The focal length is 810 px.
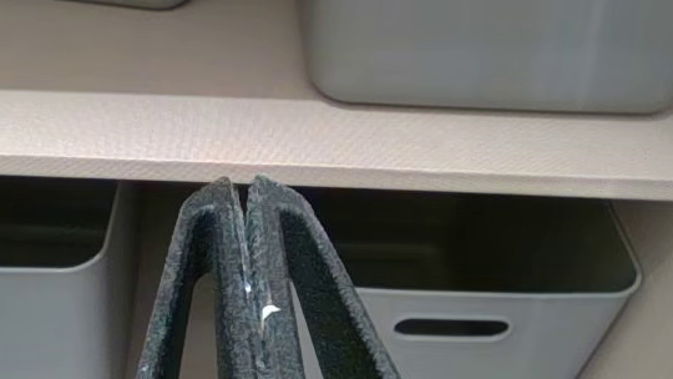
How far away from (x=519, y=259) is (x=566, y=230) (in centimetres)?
7.8

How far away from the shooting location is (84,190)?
2.757 ft

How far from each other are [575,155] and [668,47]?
3.05 inches

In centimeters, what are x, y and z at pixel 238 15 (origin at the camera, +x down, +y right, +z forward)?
(-12.7, -7.3, 59.0)

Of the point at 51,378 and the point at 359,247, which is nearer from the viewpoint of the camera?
the point at 51,378

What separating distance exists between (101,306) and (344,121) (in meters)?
0.222

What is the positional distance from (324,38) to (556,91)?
5.66 inches

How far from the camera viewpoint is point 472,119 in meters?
0.525

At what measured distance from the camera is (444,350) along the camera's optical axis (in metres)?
0.618

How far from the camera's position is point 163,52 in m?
0.541

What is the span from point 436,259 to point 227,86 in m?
0.454

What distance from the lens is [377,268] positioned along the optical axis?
0.896 meters

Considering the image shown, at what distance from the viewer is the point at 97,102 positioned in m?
0.491

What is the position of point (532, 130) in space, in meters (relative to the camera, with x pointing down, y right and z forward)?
(-0.036, 0.115, 0.525)

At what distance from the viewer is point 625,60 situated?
51.1cm

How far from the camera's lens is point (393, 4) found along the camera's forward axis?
0.468m

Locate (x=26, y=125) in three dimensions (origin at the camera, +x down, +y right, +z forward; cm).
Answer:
(-4.0, -18.8, 46.5)

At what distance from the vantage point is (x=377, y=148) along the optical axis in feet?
1.624

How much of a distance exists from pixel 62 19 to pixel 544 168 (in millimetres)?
335
